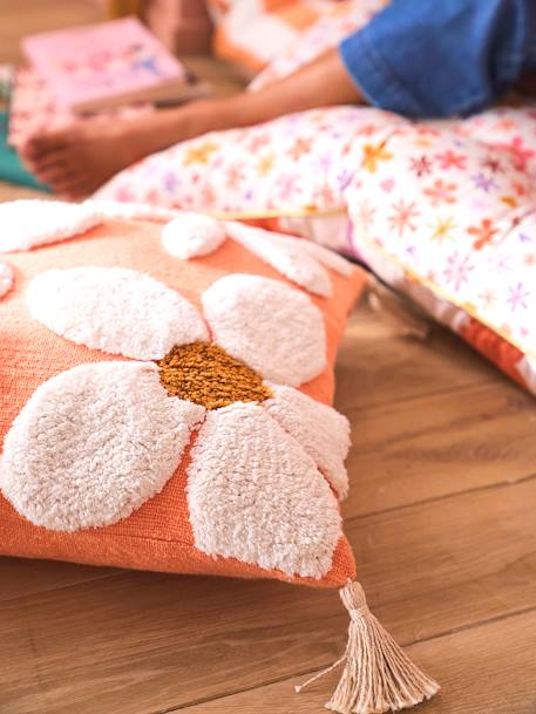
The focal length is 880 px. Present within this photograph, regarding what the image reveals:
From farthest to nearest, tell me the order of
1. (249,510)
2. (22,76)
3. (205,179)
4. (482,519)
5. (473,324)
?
(22,76), (205,179), (473,324), (482,519), (249,510)

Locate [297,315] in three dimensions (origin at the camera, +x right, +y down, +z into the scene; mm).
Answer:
(26, -37, 795)

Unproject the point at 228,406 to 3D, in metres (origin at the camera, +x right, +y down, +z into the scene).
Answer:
(-0.03, 0.04, 0.67)

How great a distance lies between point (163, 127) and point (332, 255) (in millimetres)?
406

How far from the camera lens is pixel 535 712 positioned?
24.4 inches

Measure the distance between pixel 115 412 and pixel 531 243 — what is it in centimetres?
46

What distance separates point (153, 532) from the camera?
62 cm

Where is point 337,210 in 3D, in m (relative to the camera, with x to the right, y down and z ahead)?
(0.08, -0.17, 1.02)

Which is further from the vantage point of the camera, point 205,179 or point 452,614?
point 205,179

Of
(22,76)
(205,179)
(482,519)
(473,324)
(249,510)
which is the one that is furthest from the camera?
(22,76)

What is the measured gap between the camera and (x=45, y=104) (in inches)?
56.2

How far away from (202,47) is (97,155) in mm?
715

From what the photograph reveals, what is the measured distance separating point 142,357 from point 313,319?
19 cm

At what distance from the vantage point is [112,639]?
659 millimetres

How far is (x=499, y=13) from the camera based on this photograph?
3.65 feet

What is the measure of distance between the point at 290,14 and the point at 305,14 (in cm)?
4

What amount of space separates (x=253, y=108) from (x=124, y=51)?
1.50ft

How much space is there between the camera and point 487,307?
879 millimetres

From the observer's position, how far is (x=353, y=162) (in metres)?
1.00

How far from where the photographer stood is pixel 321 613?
0.69 meters

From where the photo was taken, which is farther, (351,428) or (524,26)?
(524,26)

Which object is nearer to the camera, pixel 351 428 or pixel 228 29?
pixel 351 428

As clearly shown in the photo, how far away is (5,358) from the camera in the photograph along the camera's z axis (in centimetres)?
66
